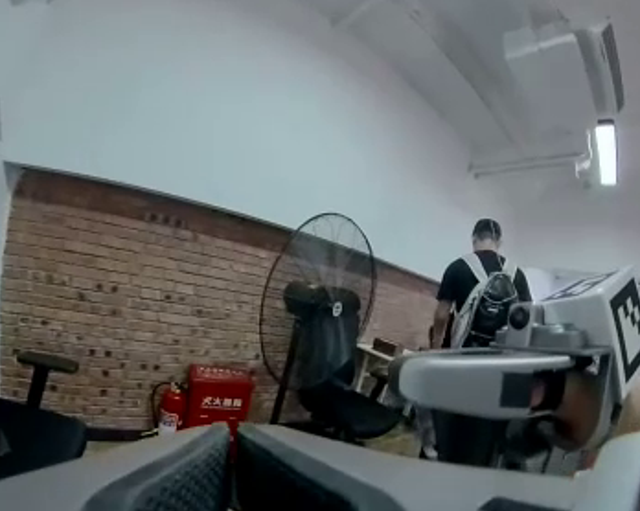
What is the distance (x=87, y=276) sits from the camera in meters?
0.998

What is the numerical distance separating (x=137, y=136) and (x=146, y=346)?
1.065 metres

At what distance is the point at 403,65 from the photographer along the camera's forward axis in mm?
2296

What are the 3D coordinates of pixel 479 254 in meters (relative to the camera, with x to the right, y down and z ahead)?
(0.809, -0.020, 1.427)

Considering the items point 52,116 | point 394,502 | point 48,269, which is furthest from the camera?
point 48,269

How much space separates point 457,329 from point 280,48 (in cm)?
185.2

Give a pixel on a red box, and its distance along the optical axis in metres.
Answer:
[221,399], 1.252 metres

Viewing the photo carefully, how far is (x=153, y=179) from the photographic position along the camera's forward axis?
111.1cm

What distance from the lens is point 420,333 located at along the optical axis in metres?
2.728

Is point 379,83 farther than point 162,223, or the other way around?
point 379,83

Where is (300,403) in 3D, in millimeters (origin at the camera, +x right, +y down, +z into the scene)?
(-84, 976, 1701)

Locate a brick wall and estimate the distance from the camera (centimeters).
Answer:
[118, 293], 109.9 centimeters

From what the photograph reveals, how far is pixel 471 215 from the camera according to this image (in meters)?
3.247

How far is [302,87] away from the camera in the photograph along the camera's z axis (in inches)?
65.94

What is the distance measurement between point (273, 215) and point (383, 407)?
1366 millimetres

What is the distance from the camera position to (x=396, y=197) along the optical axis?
88.50 inches

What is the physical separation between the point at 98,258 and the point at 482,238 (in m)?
1.976

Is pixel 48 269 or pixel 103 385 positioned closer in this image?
pixel 48 269

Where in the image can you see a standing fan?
[319, 311]

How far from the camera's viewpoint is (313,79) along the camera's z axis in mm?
1735
